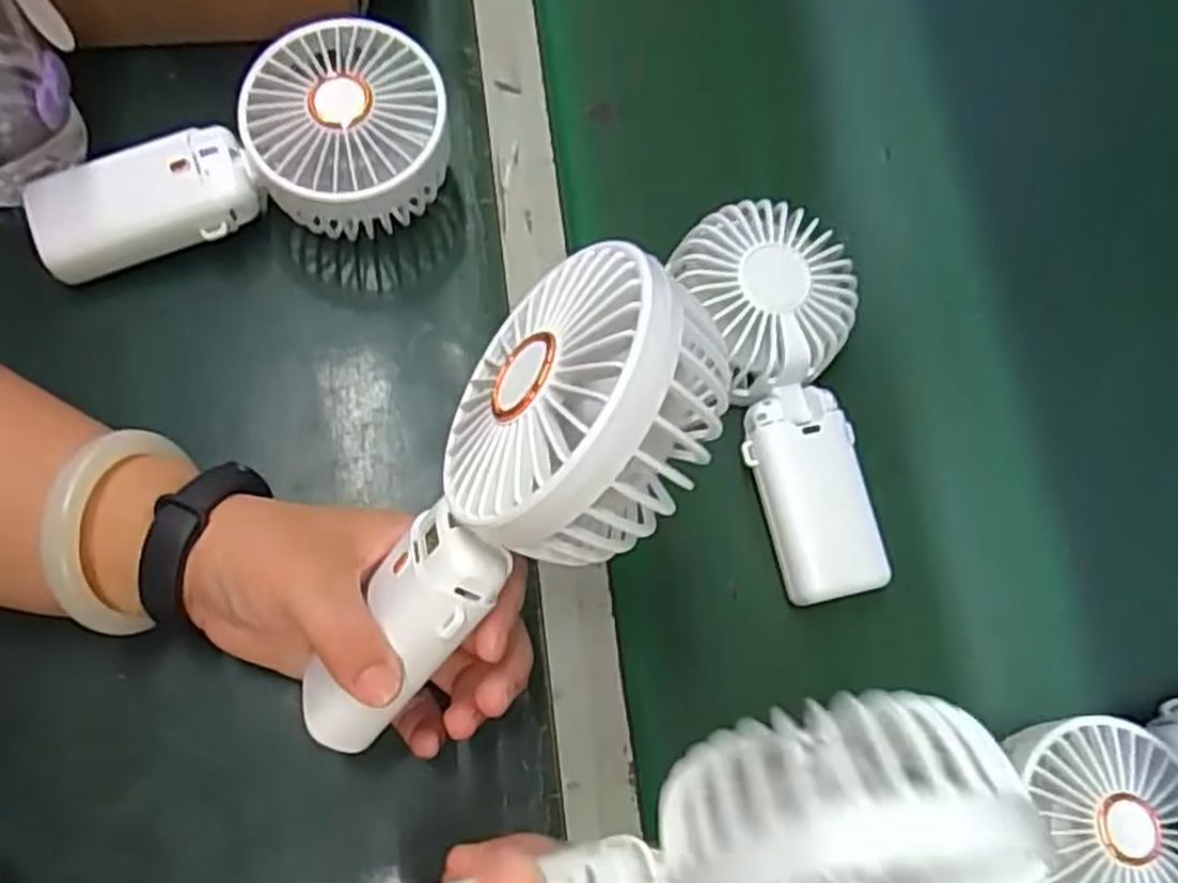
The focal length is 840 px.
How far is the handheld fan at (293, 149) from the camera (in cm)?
37.3
